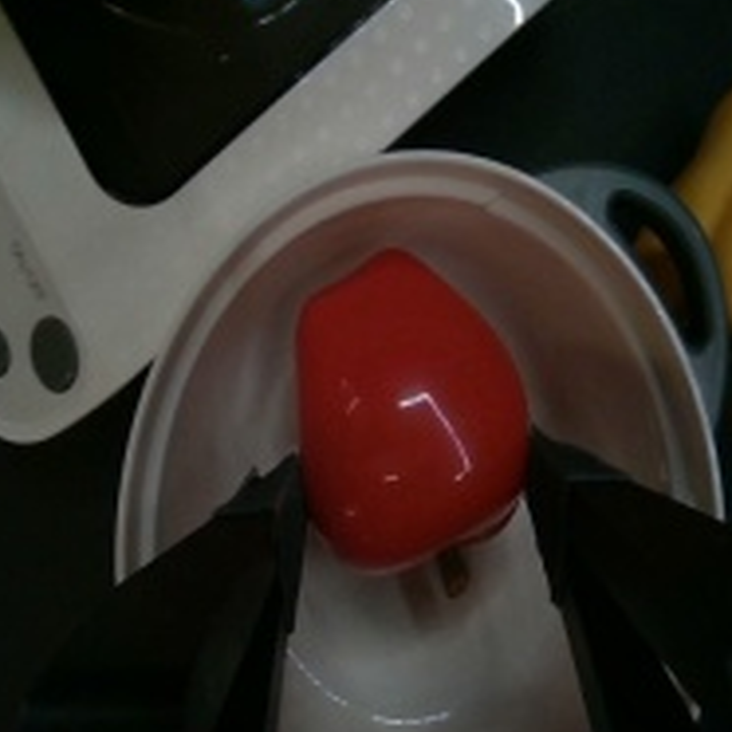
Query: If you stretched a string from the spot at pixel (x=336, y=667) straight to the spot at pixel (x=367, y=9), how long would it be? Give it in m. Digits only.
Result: 0.119
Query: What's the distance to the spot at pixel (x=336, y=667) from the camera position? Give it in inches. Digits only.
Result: 6.2
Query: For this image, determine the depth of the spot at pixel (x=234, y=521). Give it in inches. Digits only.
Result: 4.3
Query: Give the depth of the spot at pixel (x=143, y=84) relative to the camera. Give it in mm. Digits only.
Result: 139
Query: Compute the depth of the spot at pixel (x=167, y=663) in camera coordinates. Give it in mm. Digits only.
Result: 74
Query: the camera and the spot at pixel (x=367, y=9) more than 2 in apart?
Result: Yes.
